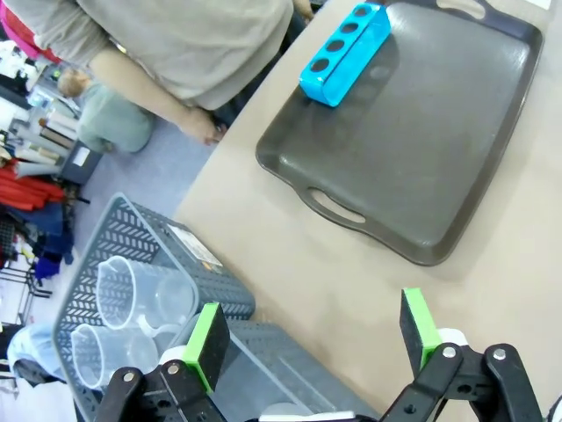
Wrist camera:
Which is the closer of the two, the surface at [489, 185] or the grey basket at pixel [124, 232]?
The surface at [489, 185]
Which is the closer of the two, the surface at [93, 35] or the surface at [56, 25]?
The surface at [56, 25]
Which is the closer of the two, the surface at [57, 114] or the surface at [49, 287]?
The surface at [57, 114]
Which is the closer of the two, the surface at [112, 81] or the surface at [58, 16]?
The surface at [58, 16]
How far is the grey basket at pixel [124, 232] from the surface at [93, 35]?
Approx. 14.4 inches
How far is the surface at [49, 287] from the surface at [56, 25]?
Approx. 118.1 inches
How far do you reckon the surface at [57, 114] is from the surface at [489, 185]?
Approx. 110.2 inches
